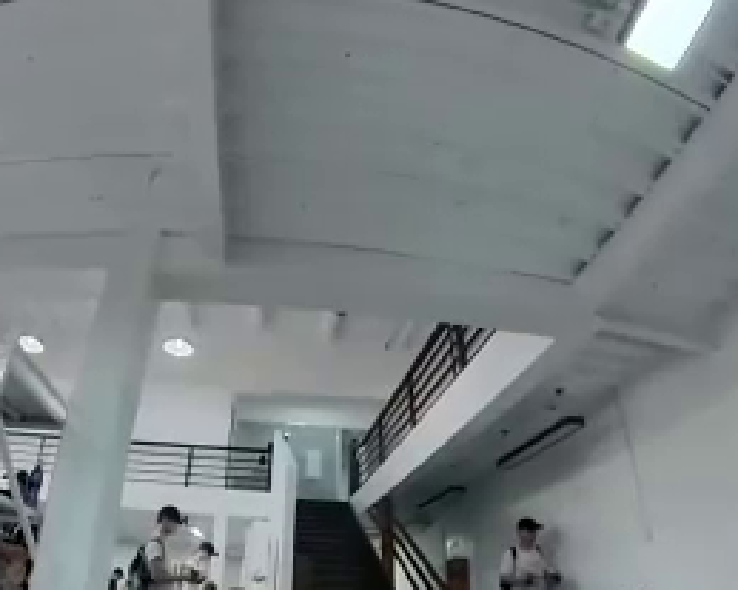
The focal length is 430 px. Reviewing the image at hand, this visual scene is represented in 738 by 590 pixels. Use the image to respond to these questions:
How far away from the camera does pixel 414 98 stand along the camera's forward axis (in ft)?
5.625

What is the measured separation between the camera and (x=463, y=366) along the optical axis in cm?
392.4

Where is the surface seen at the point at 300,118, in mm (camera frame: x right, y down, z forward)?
(-252, -712, 1740)

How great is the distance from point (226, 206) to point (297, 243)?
409 mm

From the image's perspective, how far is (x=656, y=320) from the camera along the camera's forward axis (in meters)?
2.651

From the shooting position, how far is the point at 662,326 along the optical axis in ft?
8.689

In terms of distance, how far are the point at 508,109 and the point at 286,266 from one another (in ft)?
3.907

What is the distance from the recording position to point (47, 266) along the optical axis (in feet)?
6.033

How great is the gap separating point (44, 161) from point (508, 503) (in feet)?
16.638

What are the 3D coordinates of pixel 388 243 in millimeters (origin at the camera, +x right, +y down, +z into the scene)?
(103, -263, 2298)

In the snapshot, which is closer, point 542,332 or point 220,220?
point 220,220

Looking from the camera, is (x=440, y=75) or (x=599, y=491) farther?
(x=599, y=491)

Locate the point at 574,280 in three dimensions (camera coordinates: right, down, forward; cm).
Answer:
(120.7, -12.2, 256.2)

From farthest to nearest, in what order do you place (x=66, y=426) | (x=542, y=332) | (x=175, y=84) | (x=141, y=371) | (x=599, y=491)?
1. (x=599, y=491)
2. (x=542, y=332)
3. (x=141, y=371)
4. (x=175, y=84)
5. (x=66, y=426)

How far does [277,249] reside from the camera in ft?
7.175

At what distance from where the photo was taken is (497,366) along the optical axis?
317.1cm

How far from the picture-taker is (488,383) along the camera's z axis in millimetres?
3227

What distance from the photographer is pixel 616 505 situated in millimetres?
3116

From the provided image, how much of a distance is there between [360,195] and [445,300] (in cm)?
69.0

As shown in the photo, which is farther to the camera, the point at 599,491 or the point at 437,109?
the point at 599,491

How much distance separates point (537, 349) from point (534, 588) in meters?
2.409

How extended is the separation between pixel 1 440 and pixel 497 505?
492.4 centimetres

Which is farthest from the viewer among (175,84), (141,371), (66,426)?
(141,371)
